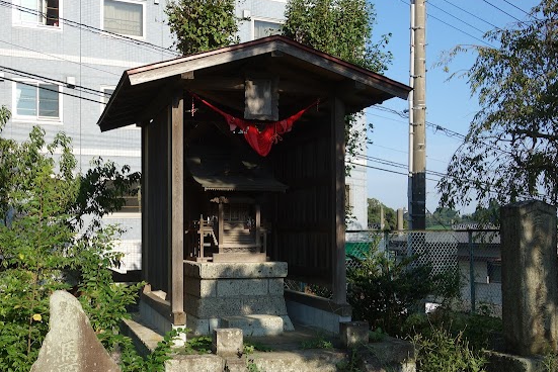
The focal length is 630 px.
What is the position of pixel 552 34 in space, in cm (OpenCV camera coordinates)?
(578, -320, 1390)

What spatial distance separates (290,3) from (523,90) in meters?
5.41

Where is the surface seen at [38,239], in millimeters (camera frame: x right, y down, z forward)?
(-2689, 594, 6882)

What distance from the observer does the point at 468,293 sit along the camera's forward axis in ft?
49.3

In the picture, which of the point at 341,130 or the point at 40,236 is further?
the point at 341,130

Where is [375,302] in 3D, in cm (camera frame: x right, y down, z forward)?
(152, 186, 1003)

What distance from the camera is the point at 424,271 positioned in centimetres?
1014

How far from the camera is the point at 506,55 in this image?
47.3ft

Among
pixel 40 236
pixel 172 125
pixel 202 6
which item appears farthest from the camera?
pixel 202 6

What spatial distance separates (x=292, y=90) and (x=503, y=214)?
11.1 feet

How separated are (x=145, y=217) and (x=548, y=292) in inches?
252

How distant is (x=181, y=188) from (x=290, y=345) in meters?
2.45

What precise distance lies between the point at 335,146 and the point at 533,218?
9.30 ft

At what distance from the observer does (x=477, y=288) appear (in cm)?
1560

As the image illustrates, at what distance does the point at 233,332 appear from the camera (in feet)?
22.3

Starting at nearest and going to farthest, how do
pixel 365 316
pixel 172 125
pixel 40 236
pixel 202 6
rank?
pixel 40 236 → pixel 172 125 → pixel 365 316 → pixel 202 6

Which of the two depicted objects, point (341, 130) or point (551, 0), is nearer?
point (341, 130)

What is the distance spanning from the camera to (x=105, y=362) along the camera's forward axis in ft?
17.7

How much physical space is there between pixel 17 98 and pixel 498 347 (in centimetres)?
1830

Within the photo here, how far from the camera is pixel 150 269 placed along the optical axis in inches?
406

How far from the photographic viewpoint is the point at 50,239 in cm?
690

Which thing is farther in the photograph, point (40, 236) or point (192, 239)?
point (192, 239)

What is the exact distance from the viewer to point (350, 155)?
16.9 metres
